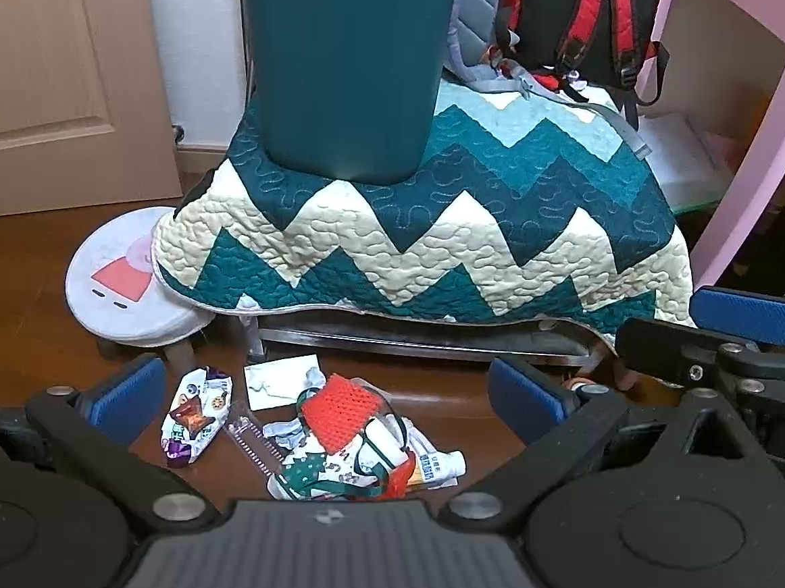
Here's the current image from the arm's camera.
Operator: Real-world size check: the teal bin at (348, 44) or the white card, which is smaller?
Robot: white card
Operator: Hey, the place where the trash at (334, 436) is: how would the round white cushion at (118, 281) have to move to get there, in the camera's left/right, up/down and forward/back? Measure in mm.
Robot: right by 341, down by 198, back by 108
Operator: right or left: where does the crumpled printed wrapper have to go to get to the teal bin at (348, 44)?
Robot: right
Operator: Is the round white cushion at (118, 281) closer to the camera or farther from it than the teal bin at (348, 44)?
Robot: farther
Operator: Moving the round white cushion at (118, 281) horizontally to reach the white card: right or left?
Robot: right
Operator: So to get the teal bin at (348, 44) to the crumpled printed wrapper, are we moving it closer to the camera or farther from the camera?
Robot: farther
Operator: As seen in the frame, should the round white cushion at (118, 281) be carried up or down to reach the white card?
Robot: down
